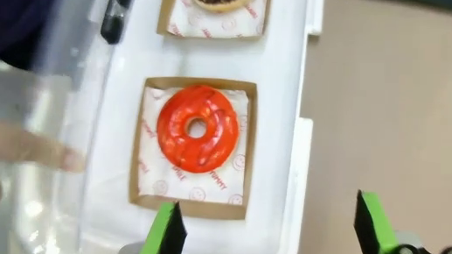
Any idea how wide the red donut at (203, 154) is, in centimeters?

About 8.6 centimeters, judging by the image.

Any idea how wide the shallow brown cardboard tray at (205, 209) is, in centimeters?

About 13.4 centimeters, judging by the image.

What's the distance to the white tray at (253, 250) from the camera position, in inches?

The depth is 12.7 inches.

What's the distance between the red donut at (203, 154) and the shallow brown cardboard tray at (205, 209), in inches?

Close to 2.4 inches.

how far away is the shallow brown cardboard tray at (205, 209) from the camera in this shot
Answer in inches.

Estimated at 12.8 inches.

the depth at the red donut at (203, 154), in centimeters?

The depth is 31.7 centimeters.

